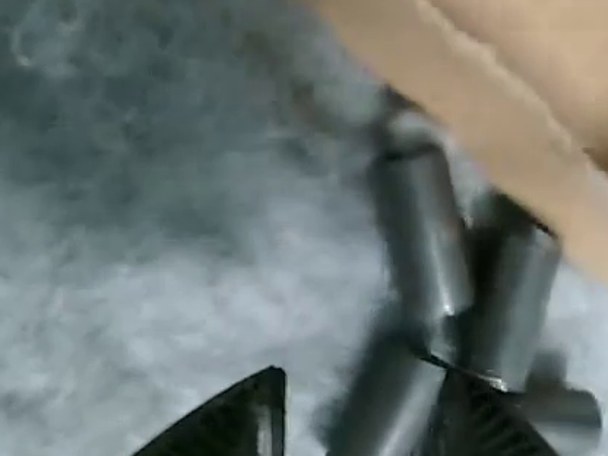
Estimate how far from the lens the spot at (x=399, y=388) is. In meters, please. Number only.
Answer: 0.145
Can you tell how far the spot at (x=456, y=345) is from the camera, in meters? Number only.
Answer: 0.153
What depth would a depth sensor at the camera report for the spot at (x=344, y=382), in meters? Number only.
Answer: 0.157
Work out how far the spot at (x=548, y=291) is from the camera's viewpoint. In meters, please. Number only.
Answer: 0.152
